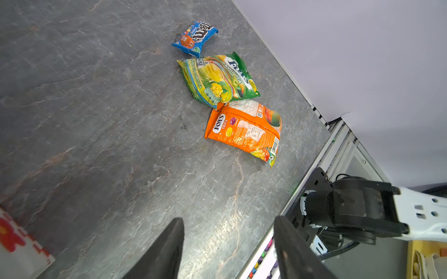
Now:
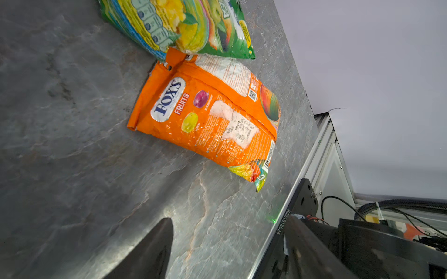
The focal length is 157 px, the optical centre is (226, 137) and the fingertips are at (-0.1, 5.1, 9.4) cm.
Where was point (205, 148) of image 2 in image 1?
[237, 142]
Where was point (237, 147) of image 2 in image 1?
[253, 141]
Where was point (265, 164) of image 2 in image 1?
[272, 150]
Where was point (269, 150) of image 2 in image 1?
[274, 142]
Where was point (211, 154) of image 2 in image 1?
[240, 146]
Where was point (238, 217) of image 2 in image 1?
[263, 185]
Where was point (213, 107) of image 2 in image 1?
[238, 123]
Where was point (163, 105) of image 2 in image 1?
[217, 126]
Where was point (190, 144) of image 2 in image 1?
[230, 141]
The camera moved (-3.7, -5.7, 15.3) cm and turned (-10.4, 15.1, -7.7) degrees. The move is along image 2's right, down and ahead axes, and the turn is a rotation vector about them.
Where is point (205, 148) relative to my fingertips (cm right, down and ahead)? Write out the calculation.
Match in image 1: (237, 142)
Lens distortion: small
Without the rotation = (237, 142) rotated by (10.4, -15.1, 7.7) degrees = (196, 112)
Parallax in y = 112 - 148 = -36 px
Pixels from centre = 112 - 137 = -25 px
Depth = (focal length * move down - pixels from centre * move ahead) / parallax = (157 * (-5.7) - (-25) * 15.3) / (-36) = (-894.9 - (-382.5)) / (-36) = -512.4 / (-36) = 14.2 cm
Right of the camera = (x - centre x) * depth / focal length = (205 - 226) * 14.2 / 157 = -1.9 cm
Down from the camera = (y - centre y) * depth / focal length = (148 - 137) * 14.2 / 157 = 1.0 cm
Offset = (right, down, depth) - fingertips = (-1.9, 1.0, 14.2) - (-0.1, 5.1, 9.4) = (-1.8, -4.1, 4.8) cm
Between the fingers? no
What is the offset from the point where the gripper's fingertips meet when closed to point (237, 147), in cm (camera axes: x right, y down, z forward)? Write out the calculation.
Match in image 1: (253, 141)
Lens distortion: small
Without the rotation = (253, 141) rotated by (10.4, -15.1, 7.7) degrees = (213, 113)
Parallax in y = 113 - 147 = -34 px
Pixels from centre = 113 - 137 = -24 px
Depth = (focal length * move down - pixels from centre * move ahead) / parallax = (157 * (-5.7) - (-24) * 15.3) / (-34) = (-894.9 - (-367.2)) / (-34) = -527.7 / (-34) = 15.5 cm
Right of the camera = (x - centre x) * depth / focal length = (237 - 226) * 15.5 / 157 = 1.1 cm
Down from the camera = (y - centre y) * depth / focal length = (147 - 137) * 15.5 / 157 = 1.0 cm
Offset = (right, down, depth) - fingertips = (1.1, 1.0, 15.5) - (-0.1, 5.1, 9.4) = (1.2, -4.1, 6.1) cm
Between the fingers? no
